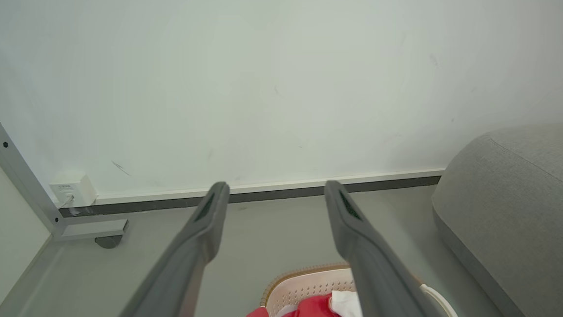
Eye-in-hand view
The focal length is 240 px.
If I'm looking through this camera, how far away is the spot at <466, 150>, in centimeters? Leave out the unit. 55.5
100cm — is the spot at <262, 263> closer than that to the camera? Yes
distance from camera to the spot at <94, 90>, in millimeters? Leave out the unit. 567
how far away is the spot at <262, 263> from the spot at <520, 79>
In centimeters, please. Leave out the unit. 93.5
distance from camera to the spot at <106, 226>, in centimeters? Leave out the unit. 61.6
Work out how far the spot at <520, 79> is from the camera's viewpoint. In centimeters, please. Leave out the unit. 72.4
